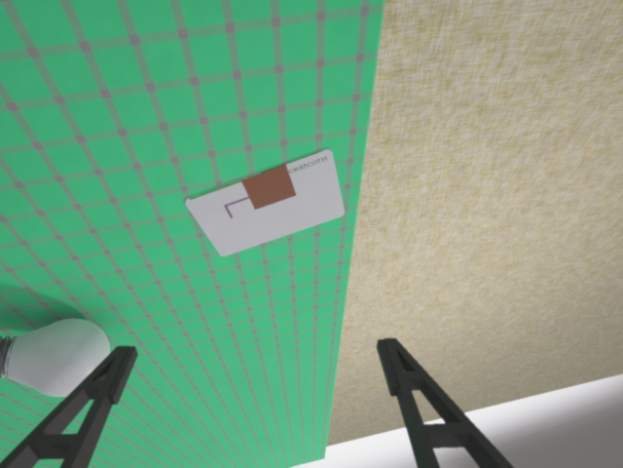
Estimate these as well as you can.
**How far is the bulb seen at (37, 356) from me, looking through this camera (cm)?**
Approximately 20.5 cm

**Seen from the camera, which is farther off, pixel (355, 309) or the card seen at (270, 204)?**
Pixel (355, 309)

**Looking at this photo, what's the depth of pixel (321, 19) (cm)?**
Approximately 14.7 cm

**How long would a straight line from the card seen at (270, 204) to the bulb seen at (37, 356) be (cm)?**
Approximately 17.0 cm

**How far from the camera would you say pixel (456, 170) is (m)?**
Approximately 1.373 m

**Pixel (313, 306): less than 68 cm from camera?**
Yes

